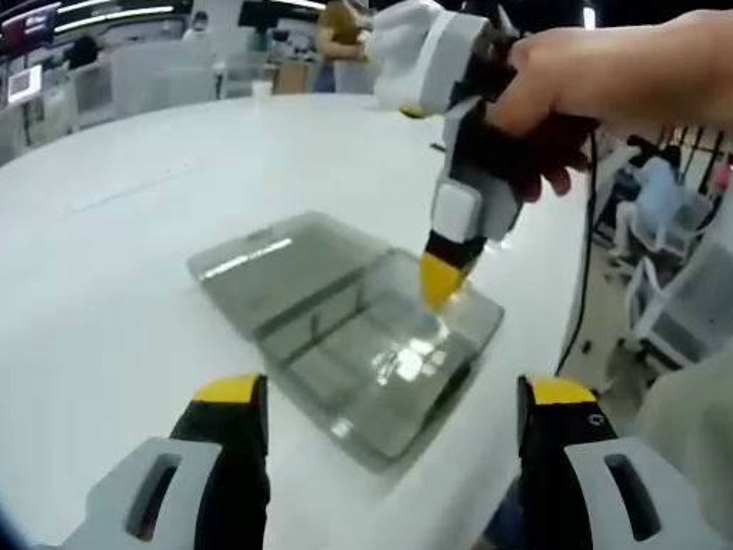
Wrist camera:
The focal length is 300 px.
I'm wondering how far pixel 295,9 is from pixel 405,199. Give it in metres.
About 4.38 m.
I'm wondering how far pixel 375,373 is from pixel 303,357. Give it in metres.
About 0.06 m.
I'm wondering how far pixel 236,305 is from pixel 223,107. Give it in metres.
About 0.89 m.
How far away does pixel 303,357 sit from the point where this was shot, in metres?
About 0.23 m.
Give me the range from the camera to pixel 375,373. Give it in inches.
About 9 in.
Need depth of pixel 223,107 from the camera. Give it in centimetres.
About 80 cm.
